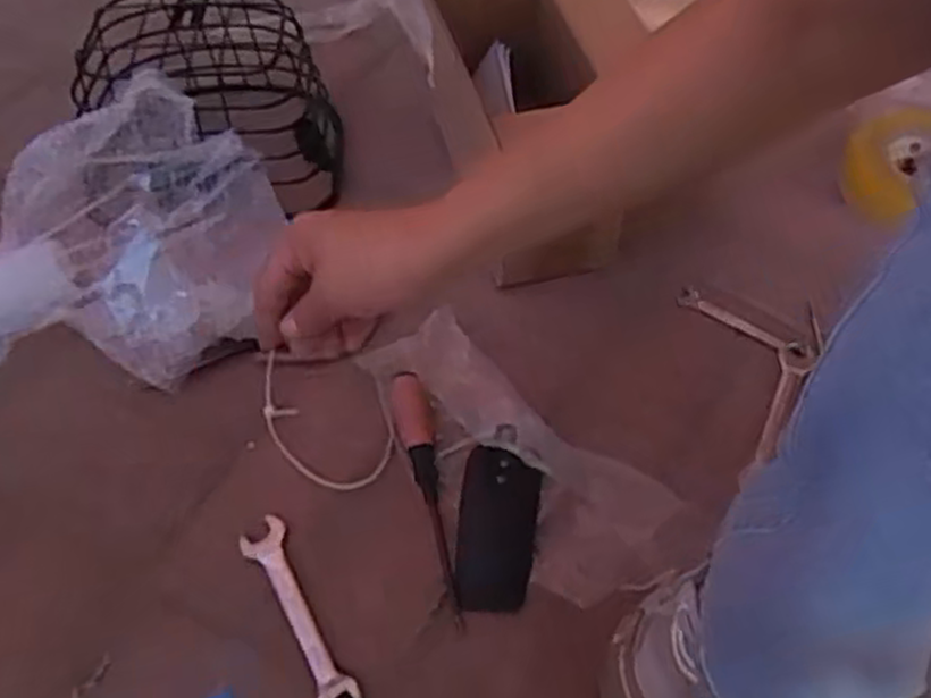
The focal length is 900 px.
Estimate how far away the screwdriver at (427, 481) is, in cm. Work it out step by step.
Opposite edges: (410, 372), (446, 605)
Actual span parallel to the image plane ≈ 17.5 cm
Span in the image = √((446 - 410)² + (605 - 372)²) = 236 px
Depth = focal length × actual span / span in the image = 900 × 17.5 / 236 = 66.7 cm
